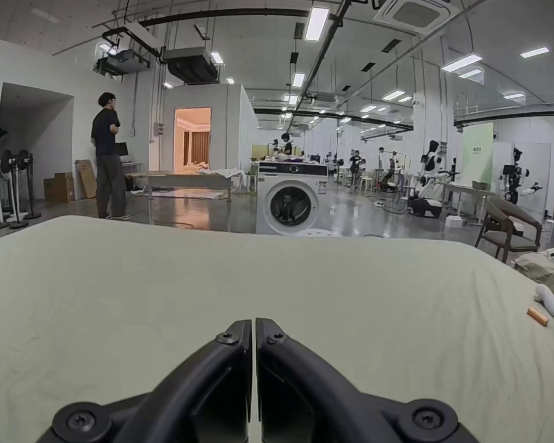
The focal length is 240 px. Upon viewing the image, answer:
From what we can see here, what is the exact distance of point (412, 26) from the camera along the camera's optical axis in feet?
8.74

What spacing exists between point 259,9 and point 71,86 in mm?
4216

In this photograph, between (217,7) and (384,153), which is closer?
(217,7)

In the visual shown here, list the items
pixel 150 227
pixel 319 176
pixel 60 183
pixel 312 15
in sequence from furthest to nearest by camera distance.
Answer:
1. pixel 60 183
2. pixel 312 15
3. pixel 319 176
4. pixel 150 227

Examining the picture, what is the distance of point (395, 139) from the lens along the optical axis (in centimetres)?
747.9

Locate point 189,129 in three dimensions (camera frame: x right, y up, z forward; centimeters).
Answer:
(-261.9, 279.0, 670.8)

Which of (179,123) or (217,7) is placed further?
(179,123)

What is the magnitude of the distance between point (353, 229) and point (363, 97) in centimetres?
652.1

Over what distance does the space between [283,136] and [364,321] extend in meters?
6.98

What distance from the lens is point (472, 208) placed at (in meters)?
4.58

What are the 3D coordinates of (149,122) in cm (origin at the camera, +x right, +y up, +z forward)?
(-344.7, 271.4, 563.7)

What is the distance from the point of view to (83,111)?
3.92 m

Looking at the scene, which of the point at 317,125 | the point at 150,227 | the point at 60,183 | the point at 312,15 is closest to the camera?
the point at 150,227

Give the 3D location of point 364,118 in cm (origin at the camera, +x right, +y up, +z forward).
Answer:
(300.4, 348.0, 745.8)

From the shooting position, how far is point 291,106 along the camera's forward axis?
26.293ft

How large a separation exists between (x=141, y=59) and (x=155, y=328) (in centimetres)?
686.3

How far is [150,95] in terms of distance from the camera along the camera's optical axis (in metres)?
5.46

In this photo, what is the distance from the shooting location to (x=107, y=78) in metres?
4.44

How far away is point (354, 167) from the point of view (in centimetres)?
737.9

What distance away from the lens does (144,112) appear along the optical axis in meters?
5.55

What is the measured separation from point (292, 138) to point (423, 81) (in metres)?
4.57

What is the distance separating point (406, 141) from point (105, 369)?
29.901ft

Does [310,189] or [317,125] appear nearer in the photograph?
[310,189]
